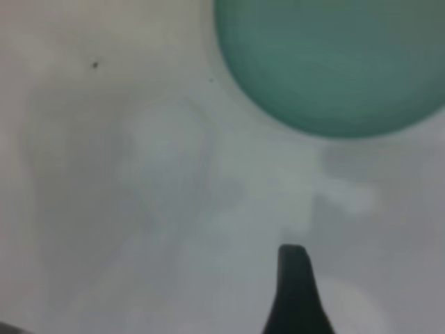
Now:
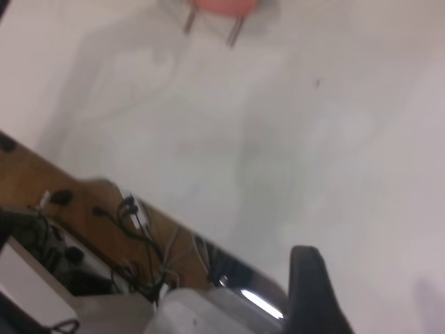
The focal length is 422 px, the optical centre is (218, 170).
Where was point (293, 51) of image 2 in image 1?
[52, 24]
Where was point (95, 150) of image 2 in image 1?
out of view
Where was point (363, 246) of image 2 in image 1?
[200, 278]
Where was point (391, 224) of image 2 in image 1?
[226, 242]
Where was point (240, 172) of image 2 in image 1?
[22, 212]
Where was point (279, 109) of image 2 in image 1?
[53, 113]
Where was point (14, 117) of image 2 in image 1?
out of view
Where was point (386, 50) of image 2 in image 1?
[173, 9]
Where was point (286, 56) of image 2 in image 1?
[44, 34]
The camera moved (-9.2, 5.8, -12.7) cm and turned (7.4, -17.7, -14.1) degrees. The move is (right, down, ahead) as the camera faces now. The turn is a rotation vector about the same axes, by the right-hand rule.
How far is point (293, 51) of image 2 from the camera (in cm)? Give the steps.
In image 1: (52, 24)
Lens distortion: small
Corrected for the turn = (52, 24) rotated by (-7.4, 17.7, 14.1) degrees = (222, 72)
Shift in x = 222 - 293 = -71 px
Pixels from centre = 222 - 218 = 4 px
Depth = (focal length * move right - pixels from centre * move ahead) / shift = (422 * (-9.2) - 4 * (-12.7)) / (-71) = (-3882.4 - (-50.8)) / (-71) = -3831.6 / (-71) = 54.0 cm
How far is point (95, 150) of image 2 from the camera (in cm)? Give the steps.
In image 1: out of view, so can't triangulate
Estimated depth: about 67.3 cm
